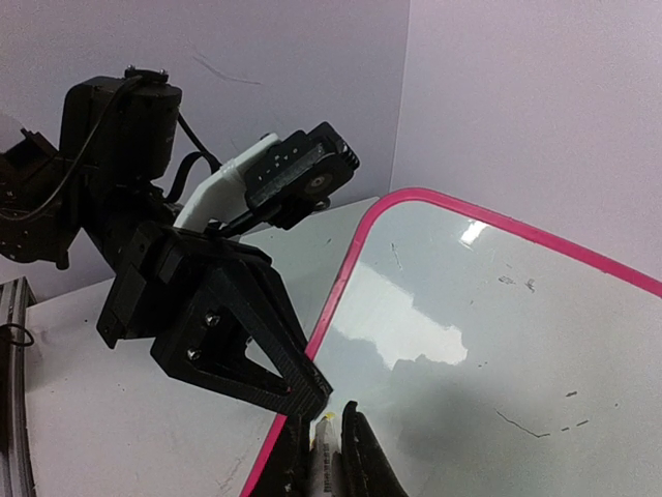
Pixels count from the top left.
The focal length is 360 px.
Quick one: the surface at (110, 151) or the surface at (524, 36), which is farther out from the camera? The surface at (524, 36).
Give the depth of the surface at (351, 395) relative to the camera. 150 mm.
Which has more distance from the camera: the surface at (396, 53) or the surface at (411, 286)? The surface at (396, 53).
